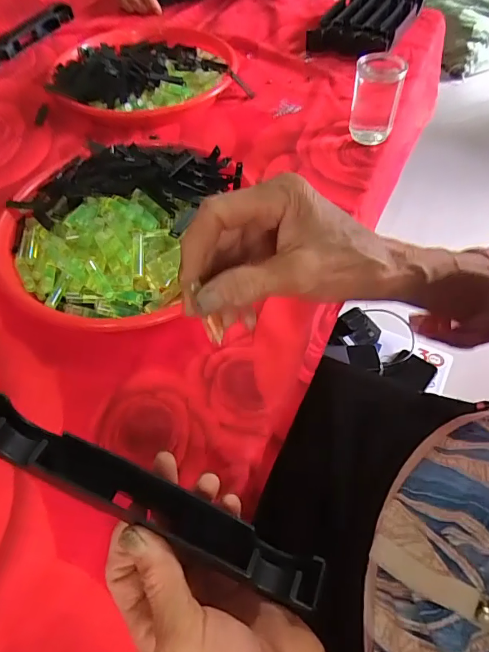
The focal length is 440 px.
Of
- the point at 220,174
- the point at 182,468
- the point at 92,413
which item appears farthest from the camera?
the point at 220,174

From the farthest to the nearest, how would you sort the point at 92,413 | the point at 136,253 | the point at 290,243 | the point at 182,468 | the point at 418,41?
1. the point at 418,41
2. the point at 136,253
3. the point at 92,413
4. the point at 182,468
5. the point at 290,243

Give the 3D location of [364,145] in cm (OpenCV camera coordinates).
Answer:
(14.5, -21.8, 53.0)

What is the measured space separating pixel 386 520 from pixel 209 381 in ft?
0.51

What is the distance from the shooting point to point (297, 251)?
0.759 ft

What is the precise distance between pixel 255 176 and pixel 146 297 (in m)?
0.22

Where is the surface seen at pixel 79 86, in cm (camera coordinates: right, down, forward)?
(-21.0, -30.6, 55.9)

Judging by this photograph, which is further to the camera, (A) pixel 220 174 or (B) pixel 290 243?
(A) pixel 220 174

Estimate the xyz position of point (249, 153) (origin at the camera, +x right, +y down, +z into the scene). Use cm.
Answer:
(0.7, -21.0, 53.3)

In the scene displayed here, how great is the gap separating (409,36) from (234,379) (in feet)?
2.33

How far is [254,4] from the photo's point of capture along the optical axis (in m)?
0.74

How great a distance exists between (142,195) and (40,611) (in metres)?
0.34

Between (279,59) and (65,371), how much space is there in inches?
21.90

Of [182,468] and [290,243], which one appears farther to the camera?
[182,468]

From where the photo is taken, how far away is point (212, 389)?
1.113 feet

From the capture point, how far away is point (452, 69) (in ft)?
6.34

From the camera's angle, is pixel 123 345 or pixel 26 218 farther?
pixel 26 218

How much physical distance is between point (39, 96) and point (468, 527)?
672mm

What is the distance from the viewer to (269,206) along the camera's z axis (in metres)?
0.23

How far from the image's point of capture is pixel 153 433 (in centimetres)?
32.4

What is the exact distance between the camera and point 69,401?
355 mm

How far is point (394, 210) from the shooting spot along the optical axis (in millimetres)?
1373

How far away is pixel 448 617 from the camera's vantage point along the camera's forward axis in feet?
0.72
